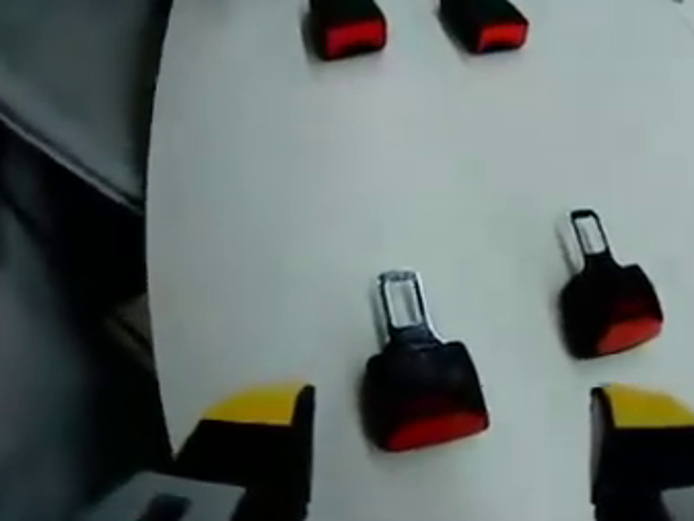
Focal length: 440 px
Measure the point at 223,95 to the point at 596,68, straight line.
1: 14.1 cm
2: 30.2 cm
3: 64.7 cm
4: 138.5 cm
2
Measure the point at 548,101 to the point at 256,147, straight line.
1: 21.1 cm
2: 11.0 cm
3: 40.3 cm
1
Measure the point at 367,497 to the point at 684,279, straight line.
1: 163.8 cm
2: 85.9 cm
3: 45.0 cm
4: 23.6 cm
4
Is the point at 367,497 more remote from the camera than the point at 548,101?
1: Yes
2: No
2
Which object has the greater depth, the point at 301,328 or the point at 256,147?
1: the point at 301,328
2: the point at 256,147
2
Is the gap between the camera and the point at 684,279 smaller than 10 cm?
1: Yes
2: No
2
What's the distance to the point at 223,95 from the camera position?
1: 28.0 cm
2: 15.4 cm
1
